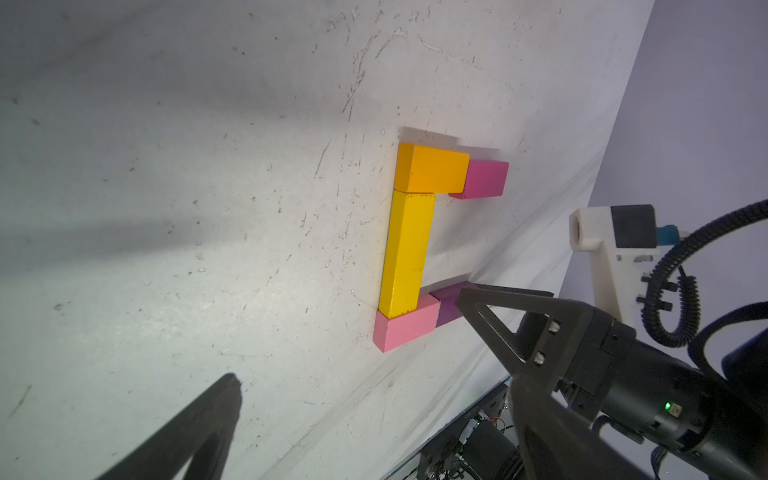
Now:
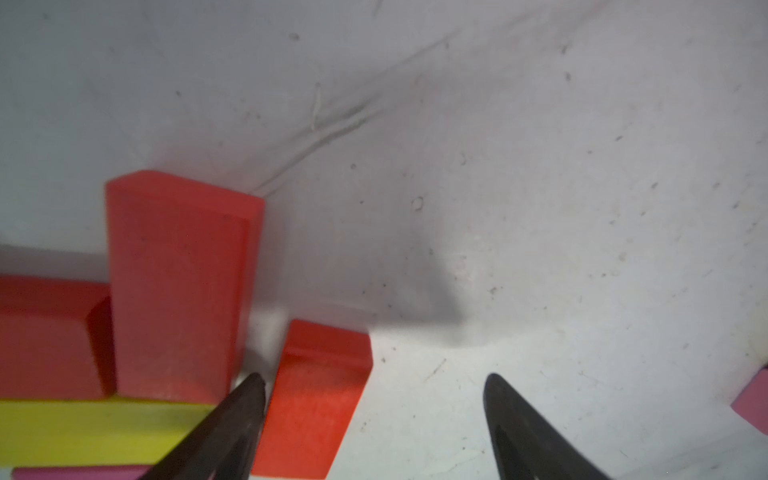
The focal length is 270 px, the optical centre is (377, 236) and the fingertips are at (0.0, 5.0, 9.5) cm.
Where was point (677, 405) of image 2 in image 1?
[330, 353]
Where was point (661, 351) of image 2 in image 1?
[289, 318]
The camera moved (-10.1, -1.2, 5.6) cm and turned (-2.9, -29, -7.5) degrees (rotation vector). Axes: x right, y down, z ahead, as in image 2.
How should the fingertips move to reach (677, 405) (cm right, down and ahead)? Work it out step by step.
Match in image 1: (330, 353)
Lens distortion: small
With the camera's turn undone = (330, 353) rotated by (2.9, 29, 7.5) degrees = (455, 342)
Parallax in x = 455 - 677 = -222 px
Pixels from centre = 455 - 377 = 78 px
Depth = (focal length · move right - pixels from centre · move ahead) / parallax = (270 · (-10.1) - 78 · 5.6) / (-222) = (-2727 - 436.8) / (-222) = -3163.8 / (-222) = 14.3 cm
Right of the camera ≈ 15.9 cm
Down from the camera ≈ 8.4 cm
From the fingertips = (right, down, depth) - fingertips = (15.9, 8.4, 14.3) - (0.0, 5.0, 9.5) = (15.9, 3.4, 4.8) cm
If I closed now, would that point be between the fingertips? no
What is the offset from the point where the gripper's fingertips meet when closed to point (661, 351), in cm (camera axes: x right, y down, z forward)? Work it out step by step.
Match in image 1: (289, 318)
Lens distortion: small
With the camera's turn undone = (289, 318) rotated by (2.9, 29, 7.5) degrees = (420, 297)
Parallax in x = 420 - 661 = -241 px
Pixels from centre = 420 - 377 = 43 px
Depth = (focal length · move right - pixels from centre · move ahead) / parallax = (270 · (-10.1) - 43 · 5.6) / (-241) = (-2727 - 240.8) / (-241) = -2967.8 / (-241) = 12.3 cm
Right of the camera ≈ 13.0 cm
Down from the camera ≈ 4.9 cm
From the fingertips = (right, down, depth) - fingertips = (13.0, 4.9, 12.3) - (0.0, 5.0, 9.5) = (13.0, -0.1, 2.8) cm
If I closed now, would that point be between the fingertips? no
